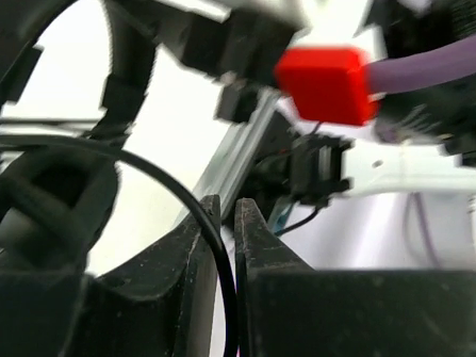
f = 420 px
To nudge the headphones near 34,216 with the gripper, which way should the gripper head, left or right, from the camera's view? left
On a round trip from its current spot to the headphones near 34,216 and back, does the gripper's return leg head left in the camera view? no
